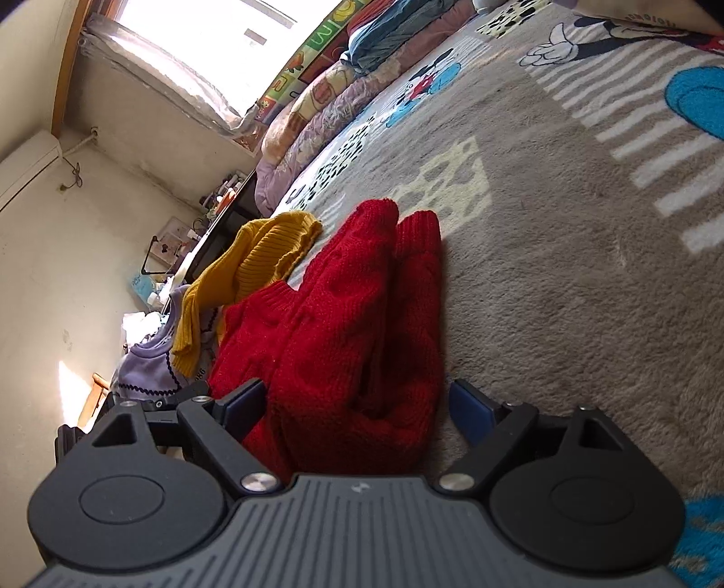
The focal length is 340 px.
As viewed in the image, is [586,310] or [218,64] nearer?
[586,310]

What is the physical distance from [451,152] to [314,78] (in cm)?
151.9

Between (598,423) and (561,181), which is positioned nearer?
(598,423)

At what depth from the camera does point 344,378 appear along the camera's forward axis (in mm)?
128

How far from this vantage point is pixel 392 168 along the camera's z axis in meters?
0.381

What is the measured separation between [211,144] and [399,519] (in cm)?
226.9

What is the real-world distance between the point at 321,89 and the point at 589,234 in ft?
4.377

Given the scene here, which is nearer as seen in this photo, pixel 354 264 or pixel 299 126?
pixel 354 264

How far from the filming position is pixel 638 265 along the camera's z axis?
0.315 feet

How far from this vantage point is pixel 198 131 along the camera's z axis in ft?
5.719

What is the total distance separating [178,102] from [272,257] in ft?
5.357

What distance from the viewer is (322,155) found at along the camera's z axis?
3.580 feet

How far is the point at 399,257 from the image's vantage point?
199 mm

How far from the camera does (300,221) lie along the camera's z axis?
491 mm

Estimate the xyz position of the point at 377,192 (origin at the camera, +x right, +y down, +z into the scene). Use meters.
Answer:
(0.022, -0.132, 0.380)

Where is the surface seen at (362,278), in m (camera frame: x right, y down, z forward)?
(0.002, -0.013, 0.160)

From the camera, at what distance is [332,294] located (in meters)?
0.157

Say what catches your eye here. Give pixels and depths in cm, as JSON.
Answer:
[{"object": "purple garment", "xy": [150, 367], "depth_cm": 55.5}]
